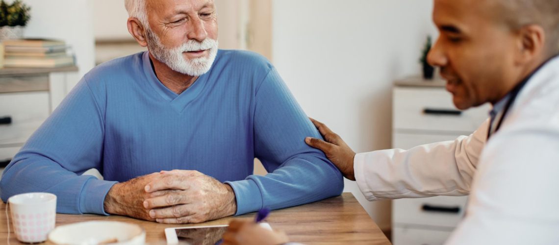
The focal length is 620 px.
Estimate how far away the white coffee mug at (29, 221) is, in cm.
113.8
